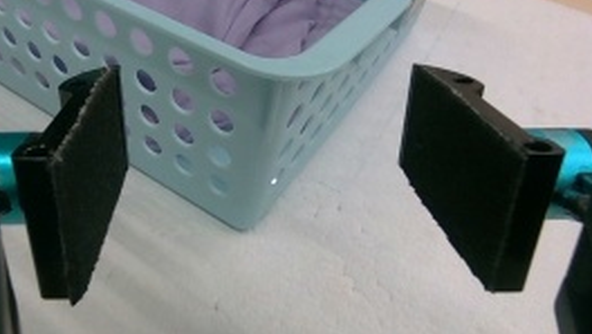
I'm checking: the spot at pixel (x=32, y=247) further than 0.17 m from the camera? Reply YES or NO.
NO
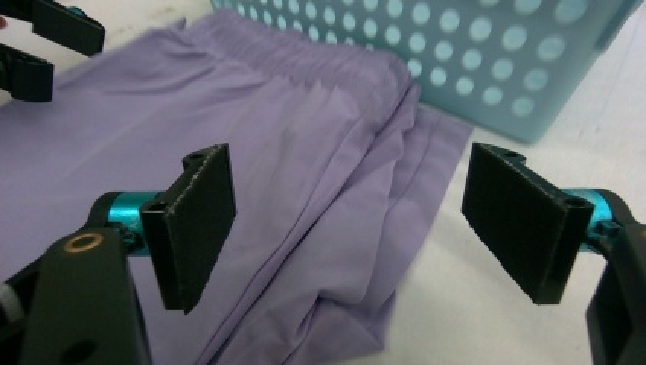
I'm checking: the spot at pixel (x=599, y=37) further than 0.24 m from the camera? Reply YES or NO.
NO
